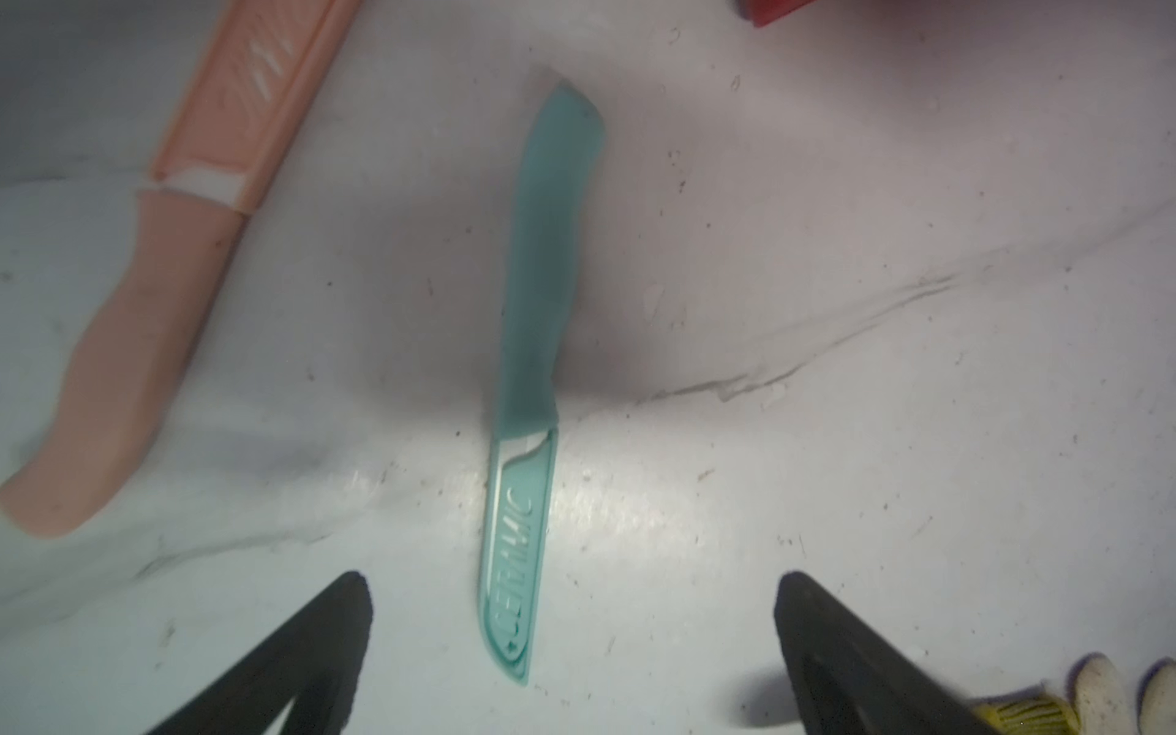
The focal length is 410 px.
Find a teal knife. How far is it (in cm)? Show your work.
Position in the image: (540, 286)
Edge pixels: (491, 654), (570, 85)
Size in pixels = sqrt((570 - 491)^2 + (654 - 85)^2) = 574 px
True size ≈ 16.3 cm
Distance = focal length * true size / size in pixels = 410 * 16.3 / 574 = 11.6 cm
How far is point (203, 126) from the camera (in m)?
0.093
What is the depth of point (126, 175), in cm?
9.5
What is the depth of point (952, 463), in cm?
16.5
